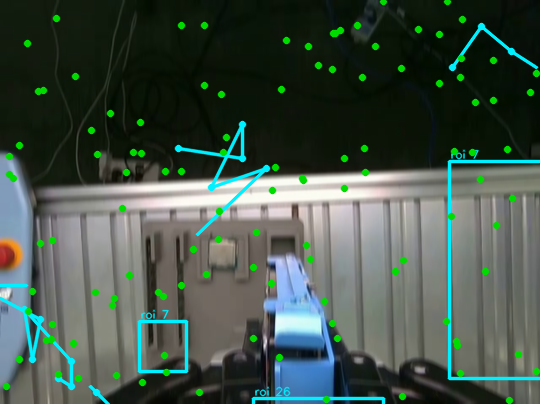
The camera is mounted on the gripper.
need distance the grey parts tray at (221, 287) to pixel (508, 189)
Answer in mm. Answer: 398 mm
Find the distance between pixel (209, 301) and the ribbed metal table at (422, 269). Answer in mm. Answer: 282 mm
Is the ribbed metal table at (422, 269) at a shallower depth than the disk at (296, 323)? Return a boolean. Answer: False
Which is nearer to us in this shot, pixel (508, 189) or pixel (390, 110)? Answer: Pixel (508, 189)
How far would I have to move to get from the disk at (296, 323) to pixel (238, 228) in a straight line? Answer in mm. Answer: 303 mm
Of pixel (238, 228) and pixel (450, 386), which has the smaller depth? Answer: Pixel (450, 386)
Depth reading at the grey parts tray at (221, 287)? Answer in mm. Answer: 428 mm
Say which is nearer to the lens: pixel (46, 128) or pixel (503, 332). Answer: Pixel (503, 332)
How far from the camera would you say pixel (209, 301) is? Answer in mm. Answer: 429 mm
